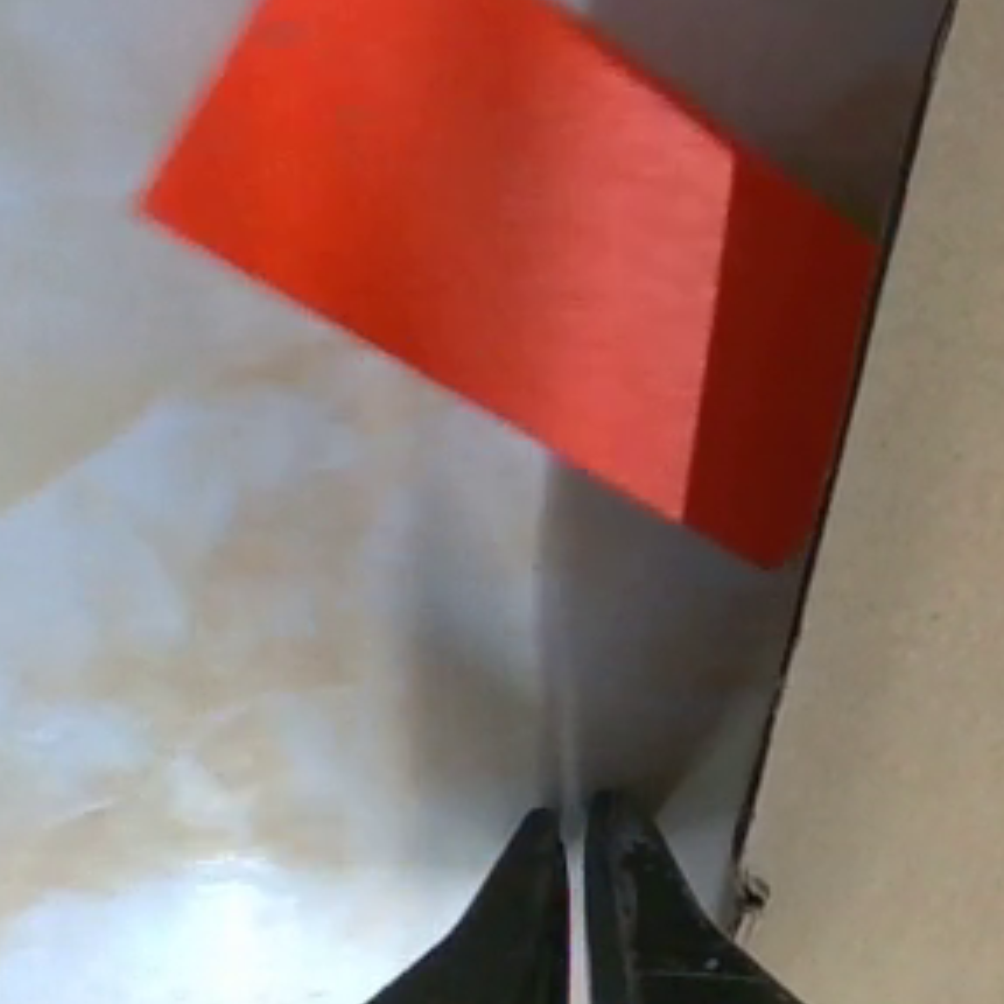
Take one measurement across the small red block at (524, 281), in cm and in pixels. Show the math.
Actual span ≈ 2.3 cm
Opposite edges: (459, 393), (643, 79)
Span in pixels = √((643 - 459)² + (393 - 79)²) = 364 px
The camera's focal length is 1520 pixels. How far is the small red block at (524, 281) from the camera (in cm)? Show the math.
Distance = focal length × actual span / span in pixels = 1520 × 2.3 / 364 = 9.6 cm
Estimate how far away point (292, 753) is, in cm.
13.9
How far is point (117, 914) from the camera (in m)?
0.146
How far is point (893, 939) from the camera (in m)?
0.159
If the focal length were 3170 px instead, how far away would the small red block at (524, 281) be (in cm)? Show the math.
Distance = focal length × actual span / span in pixels = 3170 × 2.3 / 364 = 20.0 cm
